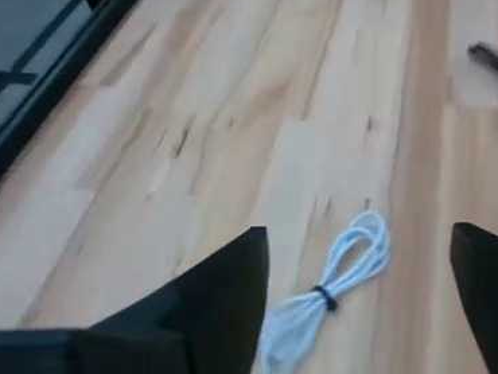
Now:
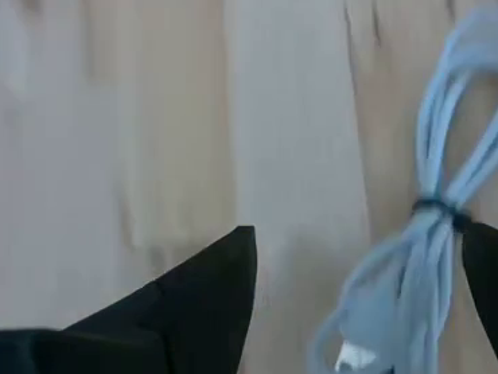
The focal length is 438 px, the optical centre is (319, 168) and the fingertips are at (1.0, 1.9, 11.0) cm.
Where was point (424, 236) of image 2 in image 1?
[310, 301]
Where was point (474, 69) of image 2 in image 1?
[362, 234]
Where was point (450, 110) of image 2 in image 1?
[345, 249]
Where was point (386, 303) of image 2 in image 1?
[281, 325]
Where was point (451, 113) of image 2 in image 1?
[345, 250]
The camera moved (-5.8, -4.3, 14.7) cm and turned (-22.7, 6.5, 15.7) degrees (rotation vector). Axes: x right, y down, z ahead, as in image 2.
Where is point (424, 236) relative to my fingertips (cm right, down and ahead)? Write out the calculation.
Match in image 1: (310, 301)
Lens distortion: small
Without the rotation = (310, 301) rotated by (22.7, -6.5, -15.7) degrees = (273, 130)
Shift in x = 273 - 424 = -151 px
Pixels from centre = 273 - 319 = -46 px
Depth = (focal length * move right - pixels from centre * move ahead) / shift = (438 * (-5.8) - (-46) * 14.7) / (-151) = (-2540.4 - (-676.2)) / (-151) = -1864.2 / (-151) = 12.3 cm
Right of the camera = (x - centre x) * depth / focal length = (424 - 319) * 12.3 / 438 = 2.9 cm
Down from the camera = (y - centre y) * depth / focal length = (236 - 168) * 12.3 / 438 = 1.9 cm
From the fingertips = (right, down, depth) - fingertips = (2.9, 1.9, 12.3) - (1.0, 1.9, 11.0) = (1.9, 0.0, 1.3) cm
Would closing now pinch that exact spot? maybe
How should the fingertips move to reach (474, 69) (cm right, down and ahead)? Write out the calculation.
Match in image 1: (362, 234)
Lens distortion: small
Without the rotation = (362, 234) rotated by (22.7, -6.5, -15.7) degrees = (305, 52)
Shift in x = 305 - 474 = -169 px
Pixels from centre = 305 - 319 = -14 px
Depth = (focal length * move right - pixels from centre * move ahead) / shift = (438 * (-5.8) - (-14) * 14.7) / (-169) = (-2540.4 - (-205.8)) / (-169) = -2334.6 / (-169) = 13.8 cm
Right of the camera = (x - centre x) * depth / focal length = (474 - 319) * 13.8 / 438 = 4.9 cm
Down from the camera = (y - centre y) * depth / focal length = (69 - 168) * 13.8 / 438 = -3.1 cm
From the fingertips = (right, down, depth) - fingertips = (4.9, -3.1, 13.8) - (1.0, 1.9, 11.0) = (3.9, -5.0, 2.8) cm
Would closing now pinch that exact spot? no
